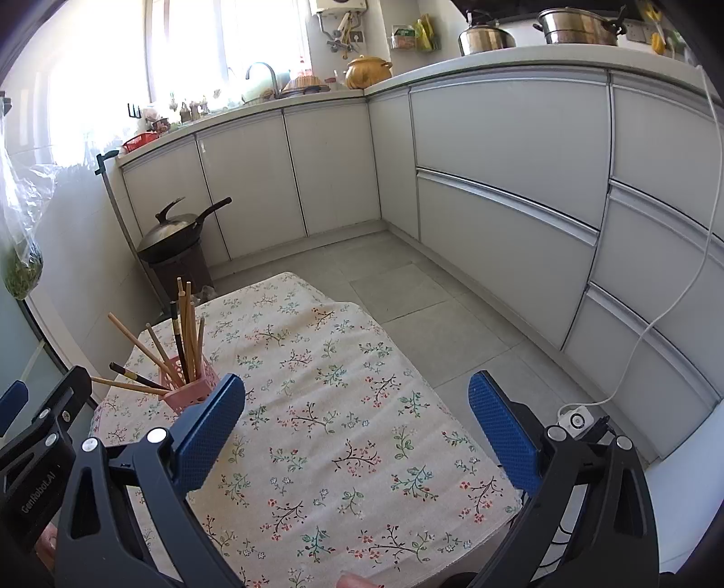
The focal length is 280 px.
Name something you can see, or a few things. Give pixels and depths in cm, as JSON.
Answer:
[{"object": "holder", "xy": [190, 391], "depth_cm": 29.0}, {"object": "cloth", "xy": [344, 407], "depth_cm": 35.6}]

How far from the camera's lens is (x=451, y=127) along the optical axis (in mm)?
680

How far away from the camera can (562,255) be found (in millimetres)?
492

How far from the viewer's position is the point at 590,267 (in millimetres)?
423

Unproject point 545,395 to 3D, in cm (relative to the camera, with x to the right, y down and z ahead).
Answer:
(47.8, 24.6, 56.3)

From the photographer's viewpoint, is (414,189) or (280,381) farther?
(414,189)

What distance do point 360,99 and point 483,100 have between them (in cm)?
76.9

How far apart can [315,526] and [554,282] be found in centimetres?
66.4

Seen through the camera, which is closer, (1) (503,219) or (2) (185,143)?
(1) (503,219)

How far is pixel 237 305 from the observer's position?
58.4 cm

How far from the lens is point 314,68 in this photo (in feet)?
4.289

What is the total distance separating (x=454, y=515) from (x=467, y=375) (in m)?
0.499

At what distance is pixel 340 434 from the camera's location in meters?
0.322

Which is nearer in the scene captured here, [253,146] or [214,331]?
[214,331]

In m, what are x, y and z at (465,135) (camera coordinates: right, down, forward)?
(0.303, -0.462, 0.645)

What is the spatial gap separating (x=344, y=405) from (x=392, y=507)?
0.157 m

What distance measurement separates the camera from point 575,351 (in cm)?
51.3

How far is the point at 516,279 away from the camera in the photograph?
67.0 cm
